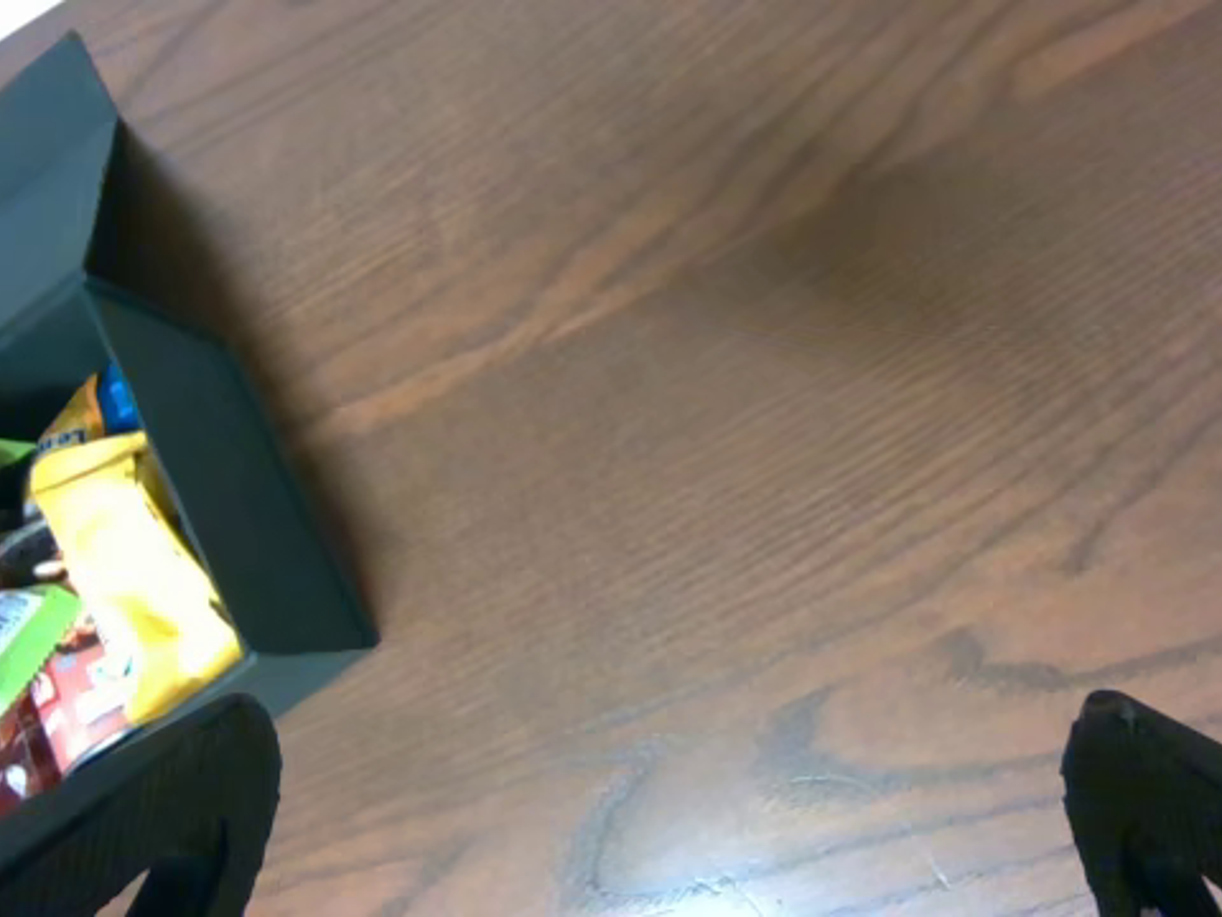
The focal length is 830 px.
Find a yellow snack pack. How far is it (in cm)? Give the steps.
Position in the image: (138, 574)
Opposite edges: (79, 594), (187, 548)
Span in pixels = sqrt((187 - 79)^2 + (594 - 548)^2) = 117 px
Real span: about 4.4 cm
Depth = focal length * real span / span in pixels = 830 * 4.4 / 117 = 31.2 cm
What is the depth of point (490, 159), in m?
0.395
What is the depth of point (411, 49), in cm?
41.9
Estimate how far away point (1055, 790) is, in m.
0.289
